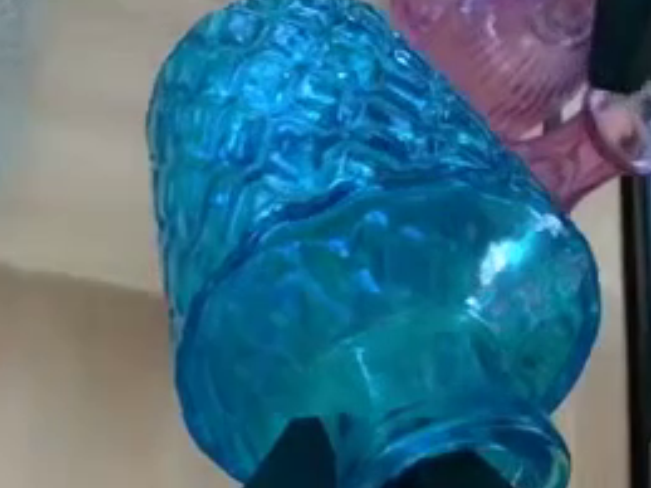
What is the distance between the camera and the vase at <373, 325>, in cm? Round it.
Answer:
12 cm
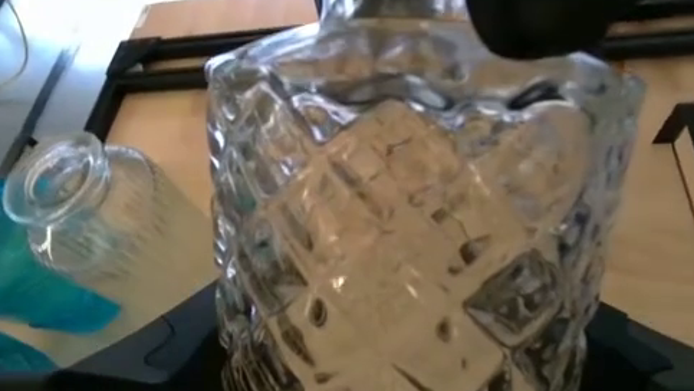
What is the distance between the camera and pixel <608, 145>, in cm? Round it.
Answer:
7 cm
